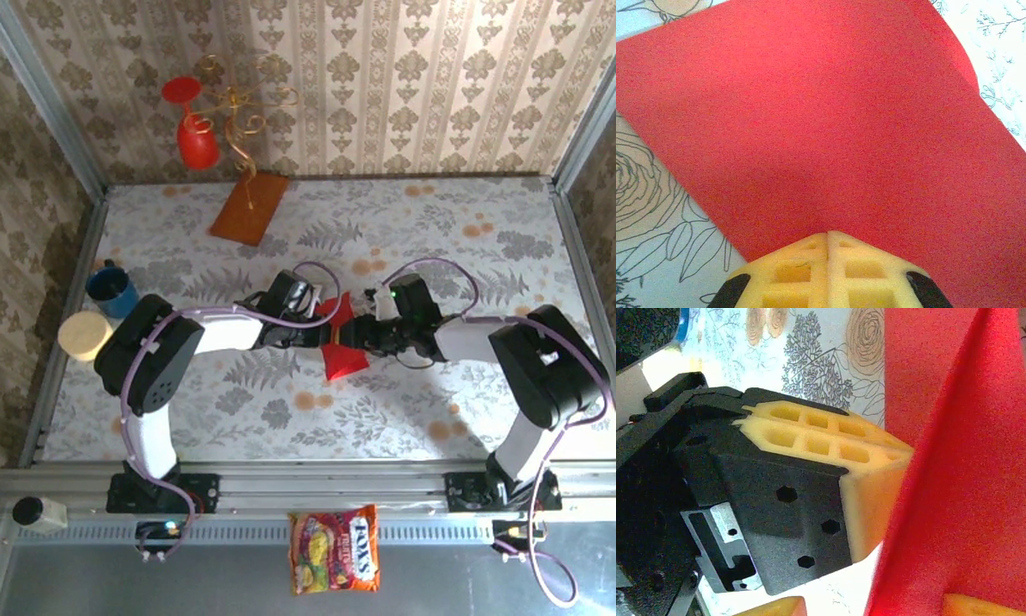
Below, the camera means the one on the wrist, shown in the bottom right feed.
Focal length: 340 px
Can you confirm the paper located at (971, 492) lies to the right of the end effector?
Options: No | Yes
Yes
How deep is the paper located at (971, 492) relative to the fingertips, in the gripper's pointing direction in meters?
0.017 m
